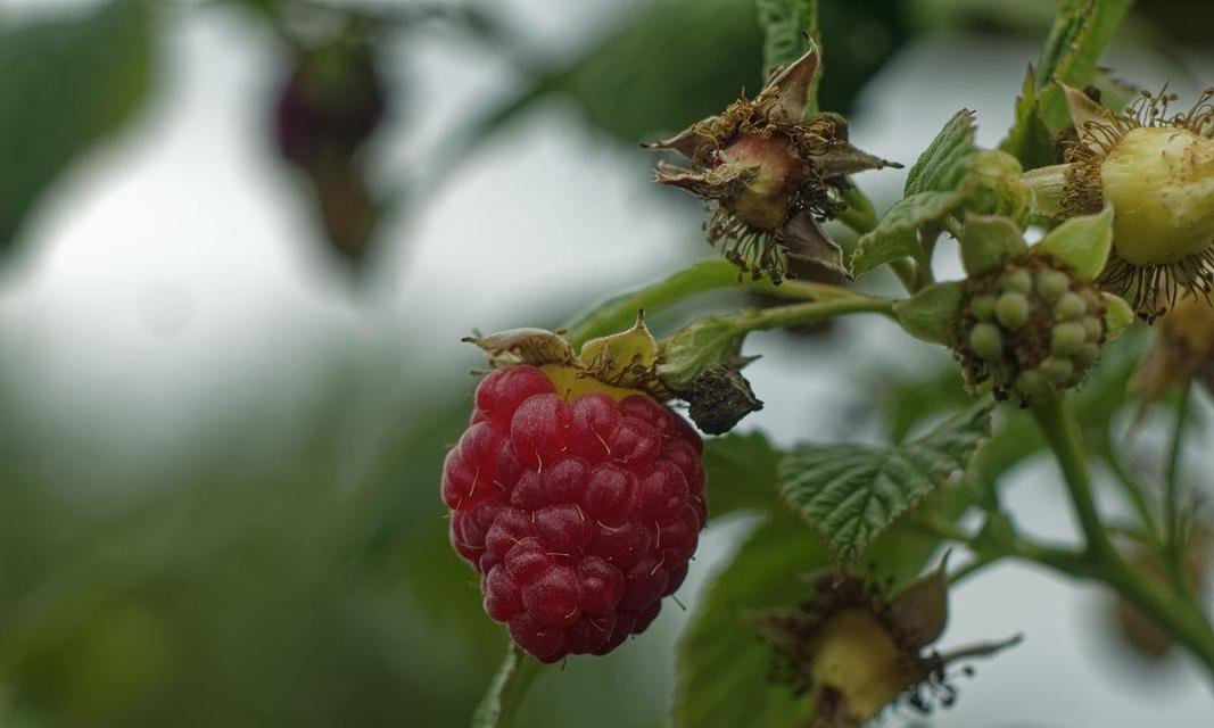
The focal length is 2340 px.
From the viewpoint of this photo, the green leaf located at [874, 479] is 17.0 cm away.
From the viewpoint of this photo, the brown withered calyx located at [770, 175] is 16.1 cm away.
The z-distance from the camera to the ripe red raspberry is 16.2 cm.
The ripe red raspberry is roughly 1.8 cm across.
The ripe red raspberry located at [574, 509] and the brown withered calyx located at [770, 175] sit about 2.7 cm from each other.
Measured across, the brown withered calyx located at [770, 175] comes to 1.7 cm.
